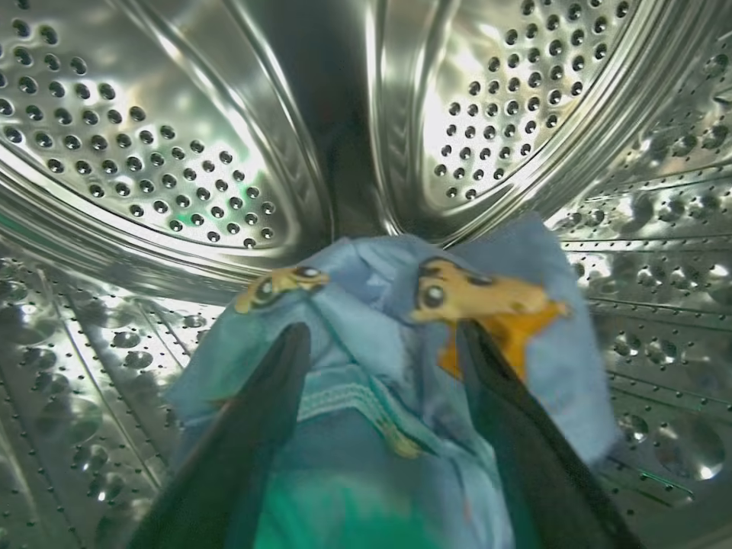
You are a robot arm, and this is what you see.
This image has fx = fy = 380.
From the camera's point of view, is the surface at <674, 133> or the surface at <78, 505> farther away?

surface at <674, 133>

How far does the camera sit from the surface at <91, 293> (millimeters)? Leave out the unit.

264

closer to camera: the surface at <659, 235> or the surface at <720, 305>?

surface at <720, 305>

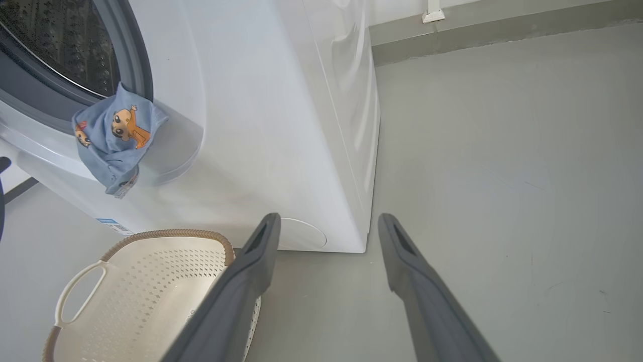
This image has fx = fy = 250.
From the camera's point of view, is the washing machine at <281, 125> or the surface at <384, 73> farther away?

surface at <384, 73>

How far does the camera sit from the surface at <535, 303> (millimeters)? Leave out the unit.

301

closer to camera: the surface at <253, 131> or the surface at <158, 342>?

surface at <253, 131>

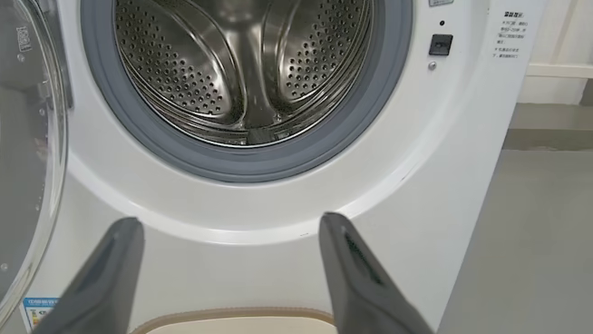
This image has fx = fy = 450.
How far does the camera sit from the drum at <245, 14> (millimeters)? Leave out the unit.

458

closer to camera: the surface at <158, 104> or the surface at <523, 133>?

surface at <158, 104>

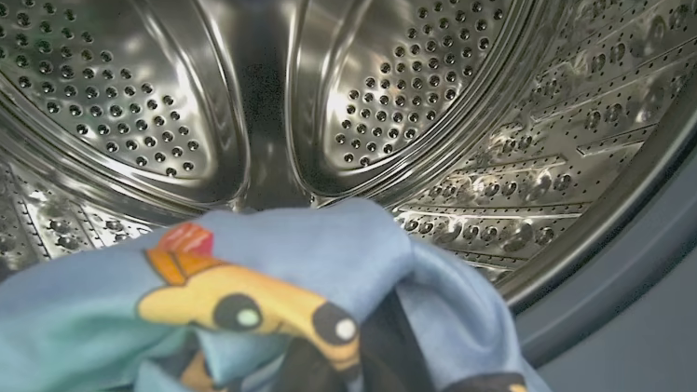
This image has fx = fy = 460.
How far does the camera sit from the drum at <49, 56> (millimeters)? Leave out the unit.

378

